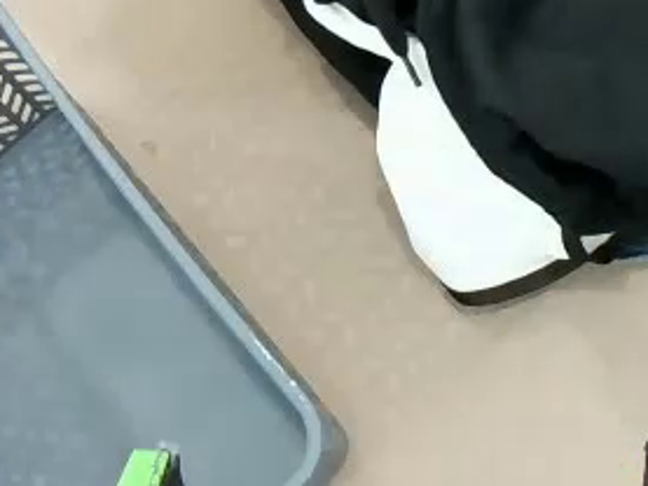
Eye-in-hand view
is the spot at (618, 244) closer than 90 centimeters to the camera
Yes
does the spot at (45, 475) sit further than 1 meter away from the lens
No
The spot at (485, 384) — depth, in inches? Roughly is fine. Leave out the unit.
17
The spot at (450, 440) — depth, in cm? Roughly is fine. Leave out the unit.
42
